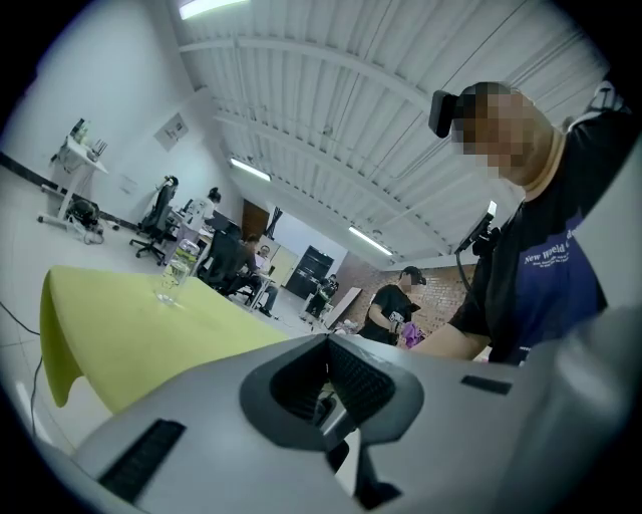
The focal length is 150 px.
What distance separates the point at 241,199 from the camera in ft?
17.207

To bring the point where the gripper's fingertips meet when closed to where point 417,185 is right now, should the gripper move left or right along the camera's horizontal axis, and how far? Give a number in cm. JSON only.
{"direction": "right", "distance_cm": 135.2}

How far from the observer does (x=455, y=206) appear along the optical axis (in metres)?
1.755

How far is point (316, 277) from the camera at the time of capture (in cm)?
586.2

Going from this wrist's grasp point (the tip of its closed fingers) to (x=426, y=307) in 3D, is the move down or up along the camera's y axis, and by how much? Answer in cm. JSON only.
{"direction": "down", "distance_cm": 83.6}

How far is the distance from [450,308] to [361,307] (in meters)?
2.809

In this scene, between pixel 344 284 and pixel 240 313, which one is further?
pixel 344 284

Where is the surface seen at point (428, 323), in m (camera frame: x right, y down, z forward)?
(1.767, 1.100, 2.158)

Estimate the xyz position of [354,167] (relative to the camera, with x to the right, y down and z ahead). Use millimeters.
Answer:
(492, -1488, 2220)

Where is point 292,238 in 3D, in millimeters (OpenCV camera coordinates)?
(-1245, -799, 5837)

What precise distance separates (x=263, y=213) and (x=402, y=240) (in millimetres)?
5036

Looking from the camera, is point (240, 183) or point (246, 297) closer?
point (246, 297)

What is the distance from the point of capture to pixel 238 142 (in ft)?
9.097

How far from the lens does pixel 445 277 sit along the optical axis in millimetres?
2324

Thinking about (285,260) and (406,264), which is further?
(285,260)

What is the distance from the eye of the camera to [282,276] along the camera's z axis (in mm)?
5984

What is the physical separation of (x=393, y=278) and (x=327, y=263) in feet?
8.951

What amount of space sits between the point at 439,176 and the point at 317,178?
2.217 m

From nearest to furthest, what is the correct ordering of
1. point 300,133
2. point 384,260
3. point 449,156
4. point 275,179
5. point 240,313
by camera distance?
point 240,313 < point 449,156 < point 300,133 < point 275,179 < point 384,260

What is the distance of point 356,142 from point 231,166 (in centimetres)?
389.1

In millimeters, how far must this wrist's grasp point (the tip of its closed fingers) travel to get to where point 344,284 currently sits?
6393

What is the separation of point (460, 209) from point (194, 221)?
4.070 meters

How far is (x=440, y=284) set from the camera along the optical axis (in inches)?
92.70

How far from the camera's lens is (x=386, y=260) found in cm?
450.9

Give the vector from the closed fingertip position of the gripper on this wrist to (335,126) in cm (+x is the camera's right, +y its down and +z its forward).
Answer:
(14.7, -186.7, 158.9)

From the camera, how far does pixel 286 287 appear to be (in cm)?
573.1

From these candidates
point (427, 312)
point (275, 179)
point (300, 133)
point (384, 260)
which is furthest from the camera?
point (384, 260)
